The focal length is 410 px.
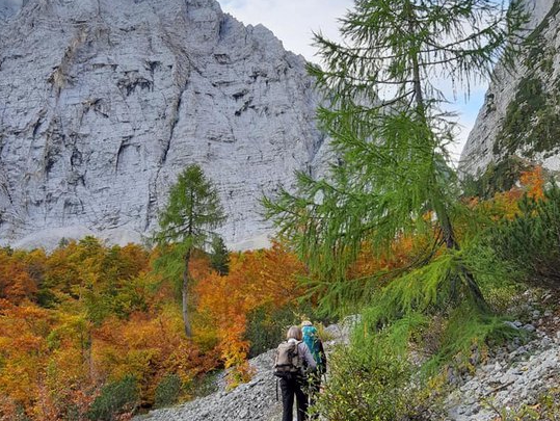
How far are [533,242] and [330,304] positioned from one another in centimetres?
329

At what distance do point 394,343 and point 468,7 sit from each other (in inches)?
223

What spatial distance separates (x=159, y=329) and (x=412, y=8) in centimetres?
1463

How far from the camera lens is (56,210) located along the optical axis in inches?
2906

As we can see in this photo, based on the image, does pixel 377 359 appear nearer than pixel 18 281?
Yes

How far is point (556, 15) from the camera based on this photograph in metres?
63.1

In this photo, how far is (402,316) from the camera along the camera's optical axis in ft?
22.6

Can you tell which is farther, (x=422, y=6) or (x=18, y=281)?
(x=18, y=281)

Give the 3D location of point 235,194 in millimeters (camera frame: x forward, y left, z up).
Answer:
(77059, 8328, 2889)

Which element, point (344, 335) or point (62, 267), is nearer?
point (344, 335)

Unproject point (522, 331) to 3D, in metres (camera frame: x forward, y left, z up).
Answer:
(5.79, -3.35, -1.67)

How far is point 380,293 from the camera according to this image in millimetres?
6803

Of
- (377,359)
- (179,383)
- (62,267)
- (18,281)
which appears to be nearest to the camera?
(377,359)

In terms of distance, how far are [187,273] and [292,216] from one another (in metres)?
13.1

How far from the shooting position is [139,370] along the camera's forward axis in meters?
14.9

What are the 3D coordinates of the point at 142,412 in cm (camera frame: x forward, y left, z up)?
(1379, 460, -676)

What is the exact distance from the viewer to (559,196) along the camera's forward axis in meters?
6.49

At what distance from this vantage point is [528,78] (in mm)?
61362

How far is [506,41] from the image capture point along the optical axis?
6950mm

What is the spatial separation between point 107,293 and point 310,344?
19.3 metres

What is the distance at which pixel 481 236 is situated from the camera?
6.52 meters

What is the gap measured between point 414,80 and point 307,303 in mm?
9043

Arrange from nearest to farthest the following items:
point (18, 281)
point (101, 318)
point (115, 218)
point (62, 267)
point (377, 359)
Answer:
point (377, 359) → point (101, 318) → point (18, 281) → point (62, 267) → point (115, 218)
